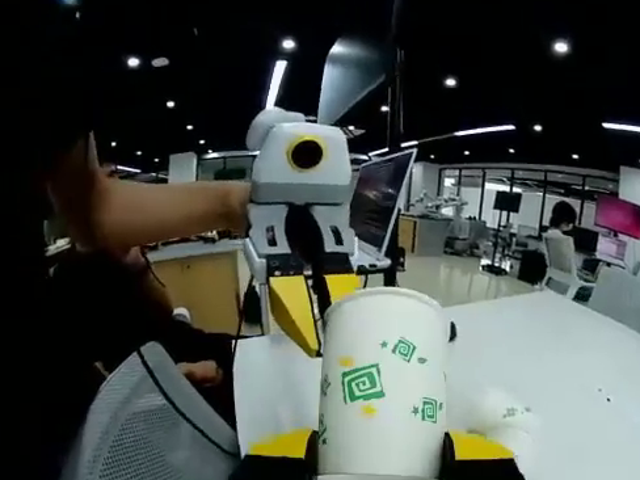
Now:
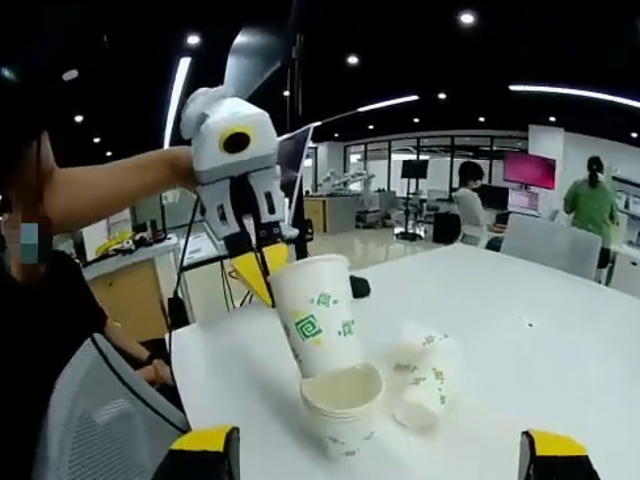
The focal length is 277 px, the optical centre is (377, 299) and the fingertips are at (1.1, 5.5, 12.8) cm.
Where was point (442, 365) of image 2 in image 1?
[517, 444]
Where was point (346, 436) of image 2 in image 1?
out of view
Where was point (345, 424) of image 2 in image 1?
out of view
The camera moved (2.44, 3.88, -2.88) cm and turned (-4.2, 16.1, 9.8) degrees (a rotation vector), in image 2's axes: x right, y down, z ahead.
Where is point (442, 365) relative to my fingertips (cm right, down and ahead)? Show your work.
Match in image 1: (517, 444)
Lens distortion: too large to triangulate
Depth by eye ≈ 30.8 cm
Right of the camera ≈ 7.6 cm
Down from the camera ≈ 7.6 cm
From the fingertips = (right, down, depth) - fingertips = (7.6, 7.6, 30.8) - (1.1, 5.5, 12.8) = (6.5, 2.1, 18.0) cm
Is that point where the fingertips would close? no
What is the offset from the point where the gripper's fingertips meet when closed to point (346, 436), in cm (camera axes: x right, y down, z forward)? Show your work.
Match in image 1: out of view, so can't triangulate
Depth by eye ≈ 21.9 cm
Right of the camera ≈ -2.6 cm
Down from the camera ≈ 11.9 cm
From the fingertips = (right, down, depth) - fingertips = (-2.6, 11.9, 21.9) - (1.1, 5.5, 12.8) = (-3.7, 6.4, 9.1) cm
Is that point where the fingertips would close? no
